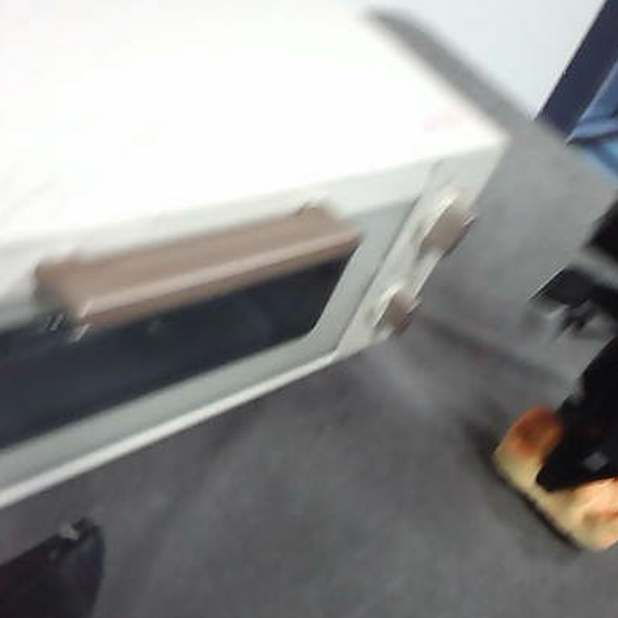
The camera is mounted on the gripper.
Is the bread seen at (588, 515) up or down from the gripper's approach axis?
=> down
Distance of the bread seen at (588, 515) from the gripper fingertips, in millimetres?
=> around 396 millimetres
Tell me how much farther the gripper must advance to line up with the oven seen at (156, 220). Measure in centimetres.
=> around 15.6 centimetres
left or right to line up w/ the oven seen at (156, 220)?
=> left
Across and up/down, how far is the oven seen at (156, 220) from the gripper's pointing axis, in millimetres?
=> 78 millimetres to the left, 28 millimetres up
